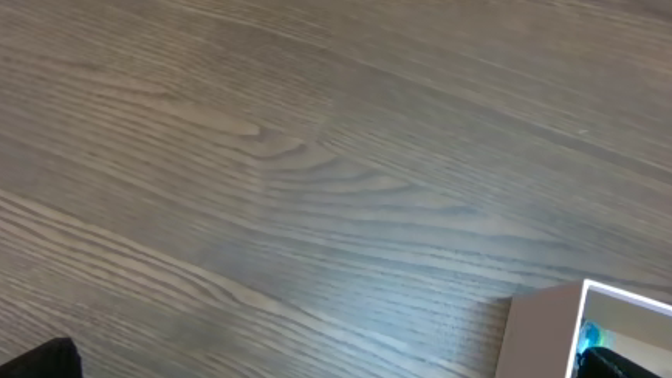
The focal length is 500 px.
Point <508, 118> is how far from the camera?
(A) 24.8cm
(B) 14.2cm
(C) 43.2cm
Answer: C
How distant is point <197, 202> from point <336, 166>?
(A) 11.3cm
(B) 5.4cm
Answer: A
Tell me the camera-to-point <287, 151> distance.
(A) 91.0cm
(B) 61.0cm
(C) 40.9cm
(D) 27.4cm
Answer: C
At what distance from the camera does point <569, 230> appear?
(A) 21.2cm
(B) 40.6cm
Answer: B
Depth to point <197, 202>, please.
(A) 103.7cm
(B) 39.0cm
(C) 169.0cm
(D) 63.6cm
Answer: B
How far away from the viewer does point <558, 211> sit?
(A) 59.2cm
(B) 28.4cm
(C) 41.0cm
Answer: C
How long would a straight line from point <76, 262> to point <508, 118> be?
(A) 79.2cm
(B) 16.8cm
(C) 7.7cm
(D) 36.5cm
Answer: D
